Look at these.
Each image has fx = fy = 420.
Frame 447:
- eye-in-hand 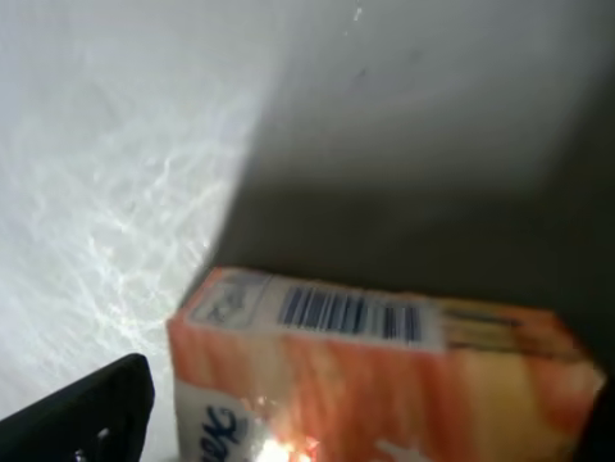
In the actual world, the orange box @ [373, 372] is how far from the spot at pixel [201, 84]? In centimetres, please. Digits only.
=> 6
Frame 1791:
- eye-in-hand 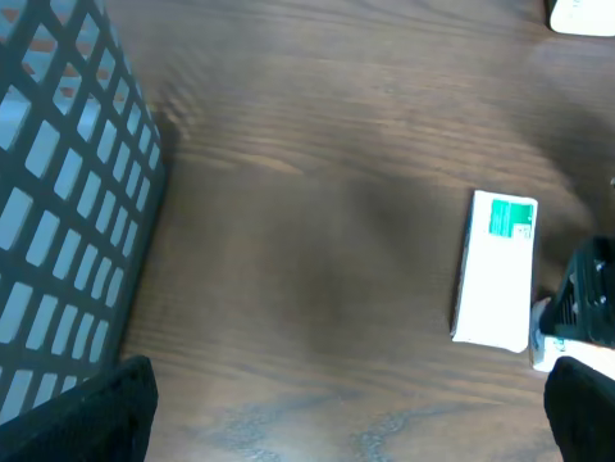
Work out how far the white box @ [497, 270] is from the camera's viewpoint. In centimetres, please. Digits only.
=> 30
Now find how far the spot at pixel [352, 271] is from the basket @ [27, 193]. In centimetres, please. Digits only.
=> 22
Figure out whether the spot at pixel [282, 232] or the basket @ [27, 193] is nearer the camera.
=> basket @ [27, 193]
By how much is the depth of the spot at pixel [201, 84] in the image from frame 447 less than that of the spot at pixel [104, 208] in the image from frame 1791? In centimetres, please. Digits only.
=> 18
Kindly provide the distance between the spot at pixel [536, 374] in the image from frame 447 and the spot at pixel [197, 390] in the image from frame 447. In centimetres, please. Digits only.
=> 6
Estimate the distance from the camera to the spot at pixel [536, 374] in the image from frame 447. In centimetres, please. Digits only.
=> 7
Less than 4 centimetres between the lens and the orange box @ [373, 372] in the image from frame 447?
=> No
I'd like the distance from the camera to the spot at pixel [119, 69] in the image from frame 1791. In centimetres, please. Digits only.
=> 27
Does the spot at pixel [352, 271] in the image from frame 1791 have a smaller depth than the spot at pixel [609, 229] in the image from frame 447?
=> No
